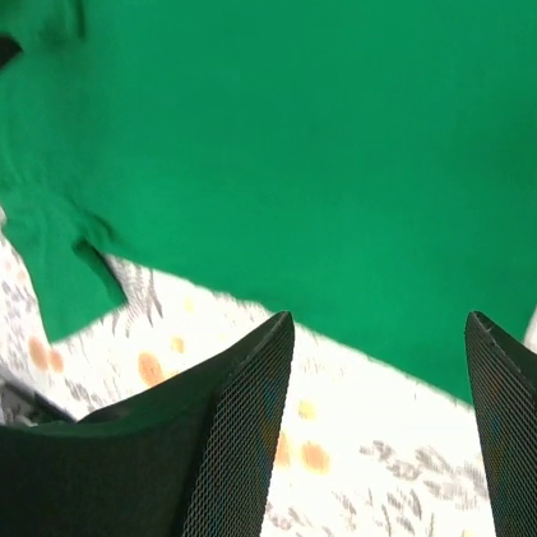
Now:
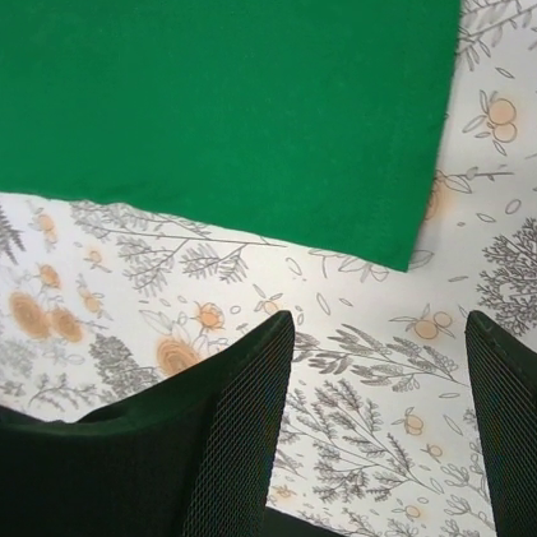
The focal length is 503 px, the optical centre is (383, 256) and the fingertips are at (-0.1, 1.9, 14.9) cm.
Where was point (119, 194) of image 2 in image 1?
[255, 297]
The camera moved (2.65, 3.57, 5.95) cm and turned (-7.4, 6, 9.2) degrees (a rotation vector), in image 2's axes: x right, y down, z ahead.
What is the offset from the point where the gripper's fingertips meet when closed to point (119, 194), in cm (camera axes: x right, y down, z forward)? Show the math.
Same point in image 1: (255, 297)
Lens distortion: small
With the camera's turn undone = (255, 297) rotated by (7.4, -6, -9.2) degrees = (201, 257)
Parallax in x = 201 - 119 = 82 px
Pixels from centre = 201 - 383 = -182 px
Depth = (focal length * move right - pixels from centre * move ahead) / parallax = (503 * 2.65 - (-182) * 5.95) / 82 = (1332.95 - (-1082.9)) / 82 = 2415.85 / 82 = 29.5 cm
Right of the camera ≈ -15.7 cm
Down from the camera ≈ -3.7 cm
Offset = (right, down, depth) - fingertips = (-15.7, -3.7, 29.5) - (-0.1, 1.9, 14.9) = (-15.6, -5.6, 14.6) cm
Between the fingers? no
